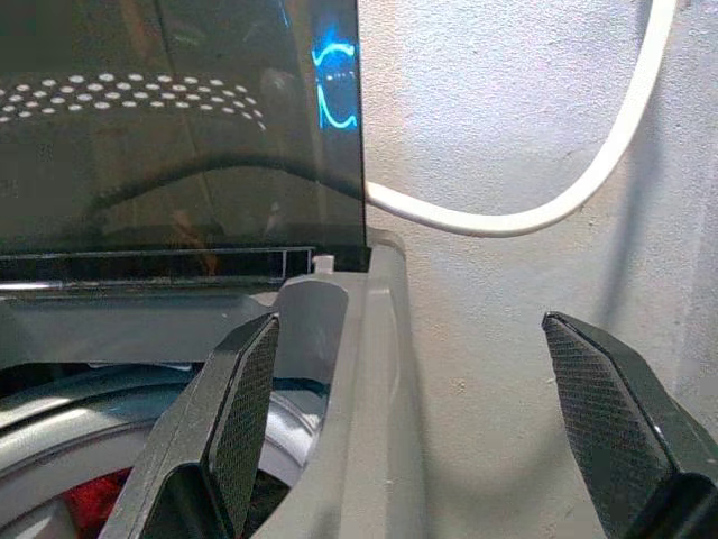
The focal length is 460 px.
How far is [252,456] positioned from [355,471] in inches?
3.10

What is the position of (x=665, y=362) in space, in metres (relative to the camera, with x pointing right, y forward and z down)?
(0.389, 0.574, 0.125)

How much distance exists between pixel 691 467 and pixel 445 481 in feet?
2.123

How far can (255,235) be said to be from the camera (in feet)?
1.250

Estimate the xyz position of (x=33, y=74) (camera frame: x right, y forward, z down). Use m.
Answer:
(-0.256, 0.355, -0.148)

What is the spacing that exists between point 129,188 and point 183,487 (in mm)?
375

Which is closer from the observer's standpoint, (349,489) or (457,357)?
(349,489)

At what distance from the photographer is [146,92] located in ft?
1.161

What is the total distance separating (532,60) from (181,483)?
1.736 ft

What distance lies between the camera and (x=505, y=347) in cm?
58.4

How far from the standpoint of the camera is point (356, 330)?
0.254 meters

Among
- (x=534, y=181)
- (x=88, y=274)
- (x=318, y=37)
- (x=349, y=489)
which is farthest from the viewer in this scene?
(x=534, y=181)

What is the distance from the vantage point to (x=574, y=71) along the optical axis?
1.588 feet

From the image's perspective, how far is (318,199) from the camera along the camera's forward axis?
1.179ft

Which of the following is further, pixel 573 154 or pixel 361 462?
pixel 573 154

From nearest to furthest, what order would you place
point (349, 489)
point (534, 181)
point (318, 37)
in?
point (349, 489)
point (318, 37)
point (534, 181)

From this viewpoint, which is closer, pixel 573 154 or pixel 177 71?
pixel 177 71

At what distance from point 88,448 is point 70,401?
5.6 centimetres

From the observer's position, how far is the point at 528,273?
54.8 cm

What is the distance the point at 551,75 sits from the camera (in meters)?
0.488

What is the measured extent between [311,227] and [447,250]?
22.6 cm

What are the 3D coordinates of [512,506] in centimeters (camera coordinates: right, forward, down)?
(22.5, 66.5, 35.8)

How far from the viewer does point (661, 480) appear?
0.068m
